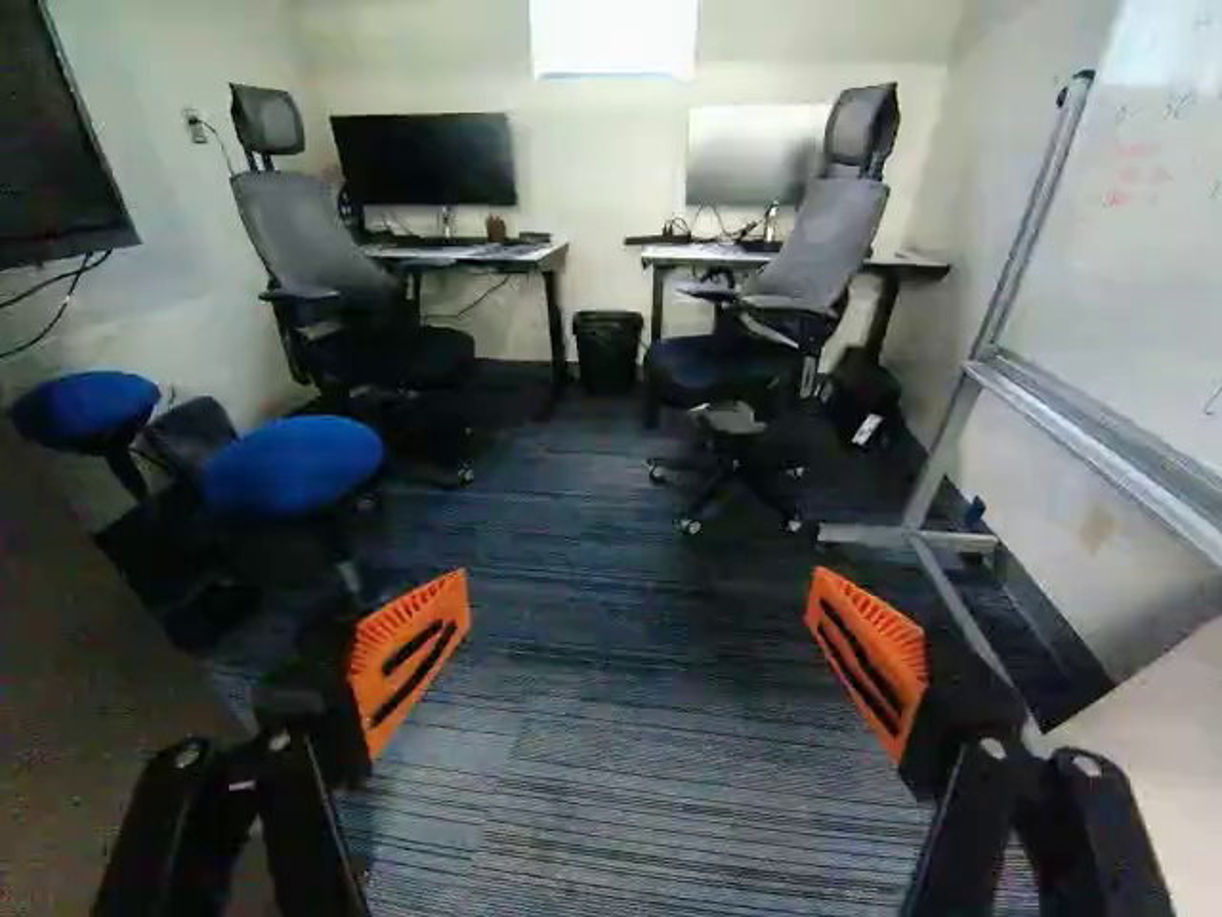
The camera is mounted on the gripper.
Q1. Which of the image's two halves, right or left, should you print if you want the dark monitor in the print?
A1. left

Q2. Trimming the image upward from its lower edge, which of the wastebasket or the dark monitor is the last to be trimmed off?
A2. the dark monitor

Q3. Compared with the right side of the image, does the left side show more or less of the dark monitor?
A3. more

